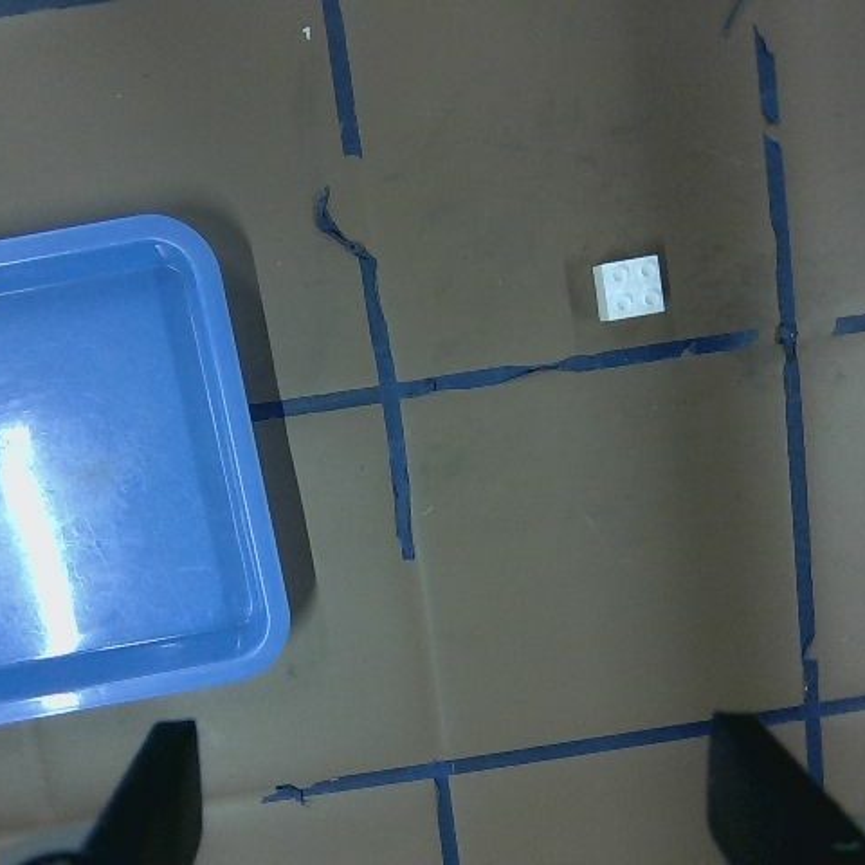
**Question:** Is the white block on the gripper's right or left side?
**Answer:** right

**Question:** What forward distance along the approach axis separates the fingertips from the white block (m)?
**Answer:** 0.319 m

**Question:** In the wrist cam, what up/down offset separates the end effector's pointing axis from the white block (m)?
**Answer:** 0.103 m up

